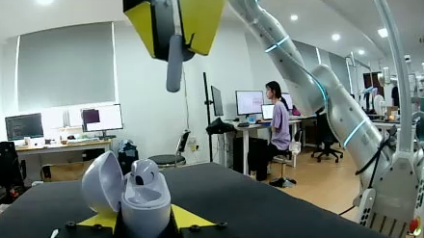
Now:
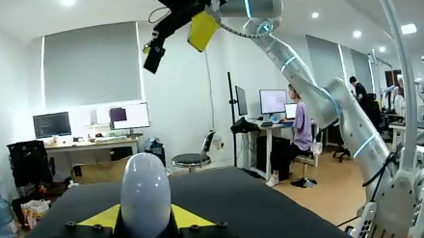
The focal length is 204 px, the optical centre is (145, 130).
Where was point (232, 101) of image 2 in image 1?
[208, 102]
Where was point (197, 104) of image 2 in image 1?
[171, 106]
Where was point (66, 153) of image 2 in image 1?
[38, 156]
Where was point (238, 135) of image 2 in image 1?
[214, 136]
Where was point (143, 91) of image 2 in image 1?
[116, 92]
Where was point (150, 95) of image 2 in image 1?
[124, 97]
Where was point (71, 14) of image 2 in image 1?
[48, 13]
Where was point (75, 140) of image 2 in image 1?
[47, 142]
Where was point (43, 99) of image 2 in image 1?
[16, 100]
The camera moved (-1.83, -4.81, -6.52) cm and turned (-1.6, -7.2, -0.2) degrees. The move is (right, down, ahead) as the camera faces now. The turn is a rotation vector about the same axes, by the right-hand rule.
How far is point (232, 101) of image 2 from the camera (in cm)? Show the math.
Same point in image 1: (208, 102)
Lens distortion: too large to triangulate
Estimated depth ~ 238.1 cm
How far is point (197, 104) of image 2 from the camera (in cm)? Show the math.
Same point in image 1: (171, 106)
Lens distortion: small
With the camera's turn undone = (171, 106) rotated by (1.6, 7.2, 0.2) degrees = (198, 100)
Shift in y = 100 - 104 = -4 px, too small to triangulate
Estimated depth ~ 289.2 cm
